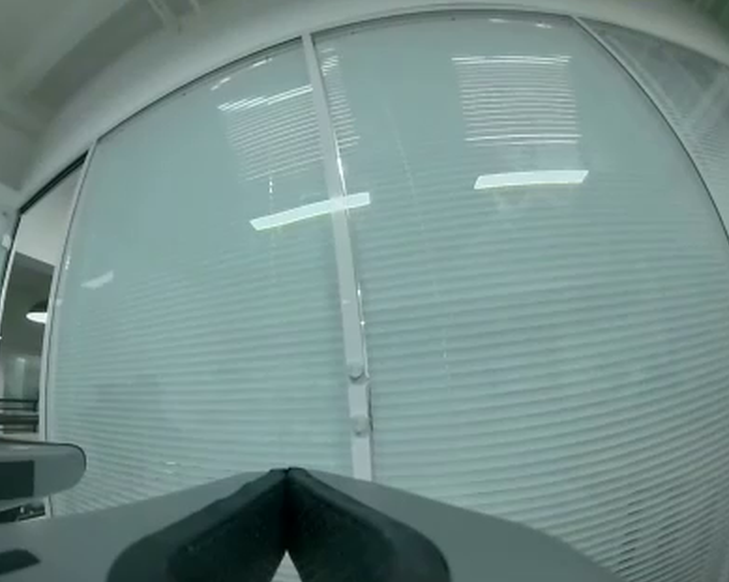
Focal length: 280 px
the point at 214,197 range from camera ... 582 mm
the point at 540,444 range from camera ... 399 mm
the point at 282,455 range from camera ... 434 mm
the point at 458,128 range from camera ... 553 mm
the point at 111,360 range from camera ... 496 mm
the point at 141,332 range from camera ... 510 mm
